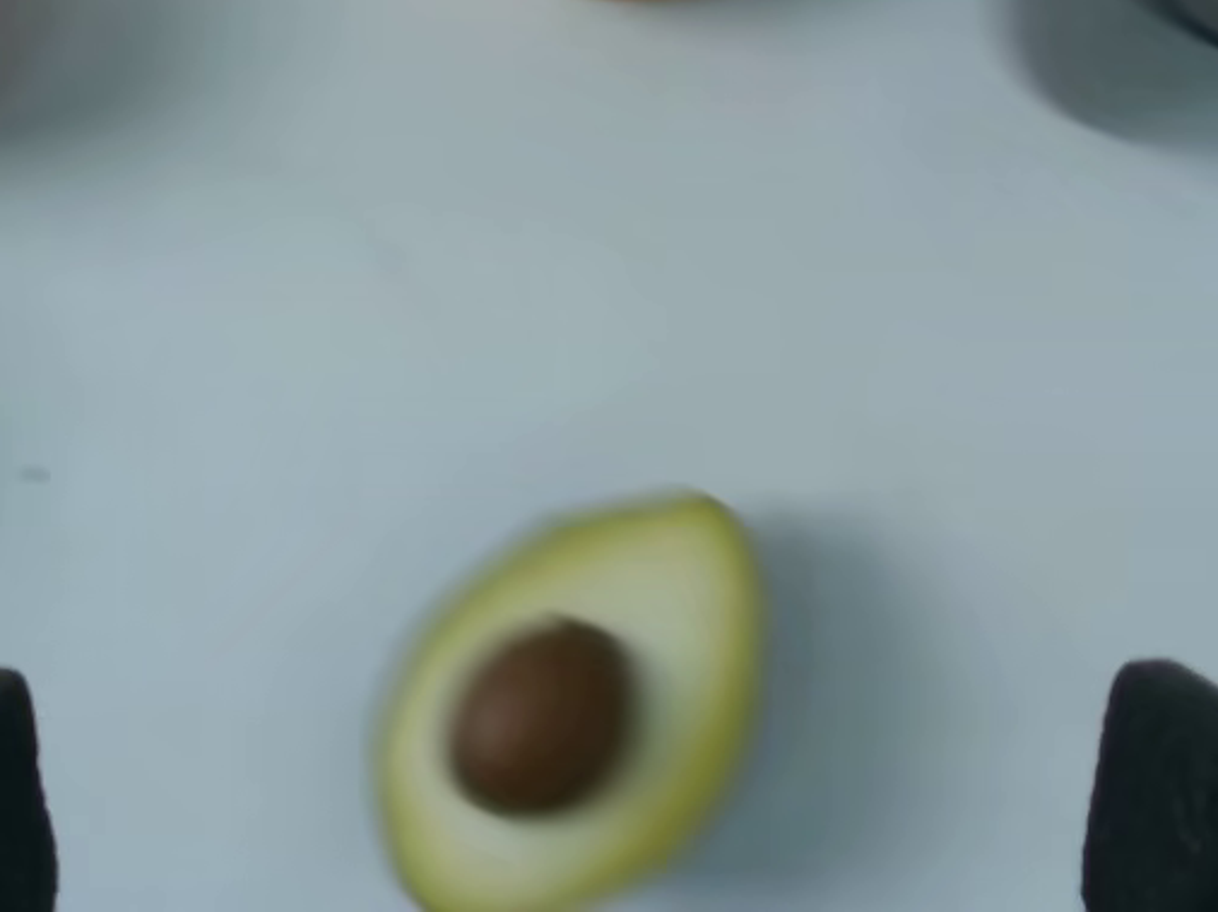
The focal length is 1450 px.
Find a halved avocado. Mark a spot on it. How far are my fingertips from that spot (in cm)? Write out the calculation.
Where the fingertips would meet: pixel (564, 717), depth ≈ 12.0 cm
Halved avocado: pixel (571, 706), depth ≈ 25.8 cm
Ahead = object depth − fingertip depth = 25.8 − 12.0 = 13.8 cm
Right of the fingertips ≈ 0.7 cm
Down from the fingertips ≈ 3.3 cm
Straight-line distance = √(ahead² + right² + down²) = √(13.8² + 0.7² + 3.3²) = 14.2 cm
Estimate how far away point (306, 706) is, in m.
0.310
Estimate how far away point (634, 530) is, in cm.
27.6
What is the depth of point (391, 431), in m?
0.308
